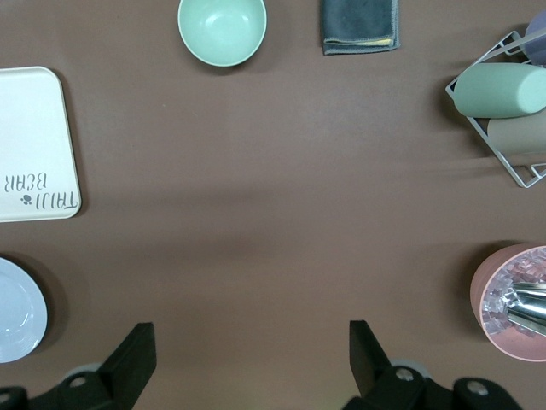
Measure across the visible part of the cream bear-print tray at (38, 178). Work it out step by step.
Real span ≈ 27.1 cm
Opposite edges: (40, 67), (40, 219)
Span in pixels = 219 − 67 = 152 px
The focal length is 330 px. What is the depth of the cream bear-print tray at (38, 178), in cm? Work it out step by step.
Distance = focal length × real span / span in pixels = 330 × 27.1 / 152 = 58.8 cm
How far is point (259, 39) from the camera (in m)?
0.511
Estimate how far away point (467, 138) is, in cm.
56.4
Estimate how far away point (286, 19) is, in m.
0.542
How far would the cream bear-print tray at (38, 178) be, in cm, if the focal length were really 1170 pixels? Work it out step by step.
Distance = focal length × real span / span in pixels = 1170 × 27.1 / 152 = 208.6 cm
